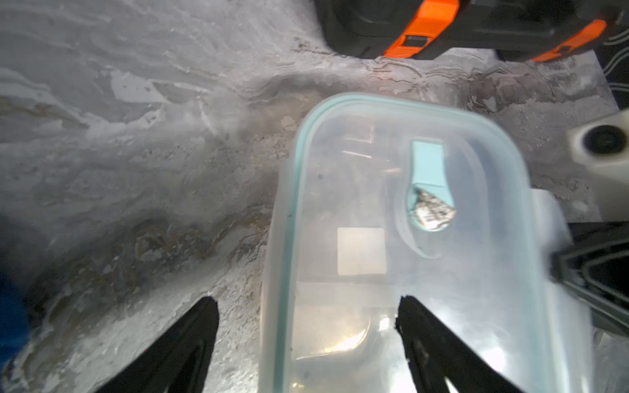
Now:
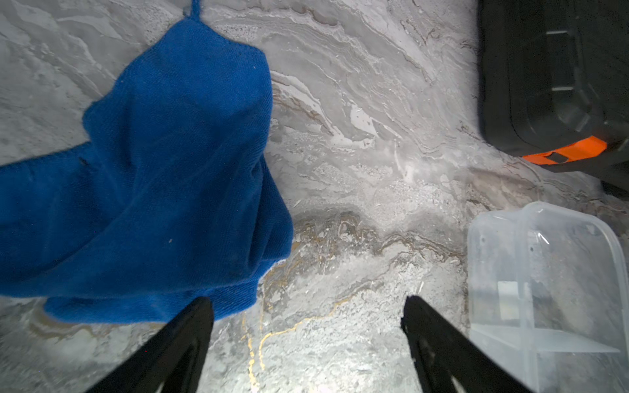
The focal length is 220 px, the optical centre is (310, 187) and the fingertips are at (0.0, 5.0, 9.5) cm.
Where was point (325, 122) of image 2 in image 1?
[67, 113]
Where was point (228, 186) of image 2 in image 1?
out of view
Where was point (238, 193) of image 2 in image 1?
out of view
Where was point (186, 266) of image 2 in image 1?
out of view
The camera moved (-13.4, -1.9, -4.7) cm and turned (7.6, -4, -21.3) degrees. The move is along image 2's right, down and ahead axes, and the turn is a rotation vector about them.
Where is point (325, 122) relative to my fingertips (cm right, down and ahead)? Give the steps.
Match in image 1: (67, 113)
Lens distortion: small
Without the rotation = (67, 113) rotated by (-7.6, 4, 21.3) degrees = (143, 77)
Parallax in x = 143 − 325 = -182 px
Pixels from centre = 143 − 310 = -167 px
Depth = (focal length × move right − pixels from centre × move ahead) ÷ parallax = (220 × (-13.4) − (-167) × (-4.7)) ÷ (-182) = (-2948 − 784.9) ÷ (-182) = -3732.9 ÷ (-182) = 20.5 cm
Right of the camera ≈ 1.4 cm
Down from the camera ≈ -5.6 cm
From the fingertips = (right, down, depth) − fingertips = (1.4, -5.6, 20.5) − (0.0, 5.0, 9.5) = (1.4, -10.6, 11.0) cm
Would the fingertips close on that exact spot? no
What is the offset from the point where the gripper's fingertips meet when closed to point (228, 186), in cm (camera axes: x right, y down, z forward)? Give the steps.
Match in image 1: out of view, so can't triangulate
Depth by eye ≈ 15.4 cm
Right of the camera = (x − centre x) × depth ÷ focal length = (228 − 310) × 15.4 ÷ 220 = -5.7 cm
Down from the camera = (y − centre y) × depth ÷ focal length = (186 − 187) × 15.4 ÷ 220 = -0.1 cm
From the fingertips = (right, down, depth) − fingertips = (-5.7, -0.1, 15.4) − (0.0, 5.0, 9.5) = (-5.7, -5.1, 5.9) cm
Would the fingertips close on that exact spot? no
